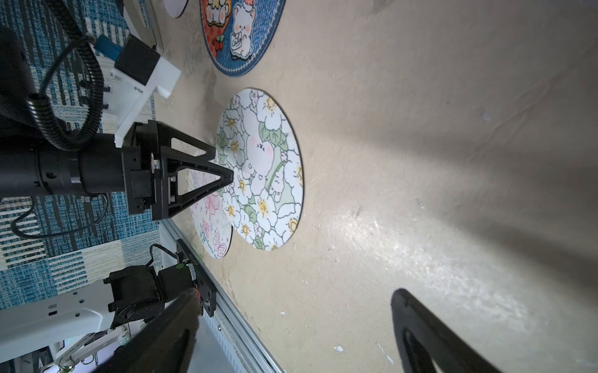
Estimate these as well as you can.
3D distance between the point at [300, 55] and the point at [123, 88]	17 cm
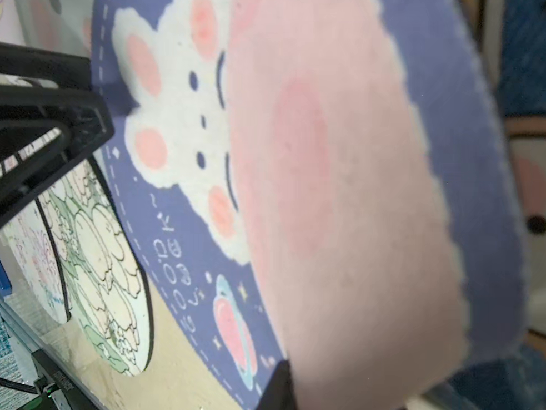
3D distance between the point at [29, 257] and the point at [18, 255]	4 cm
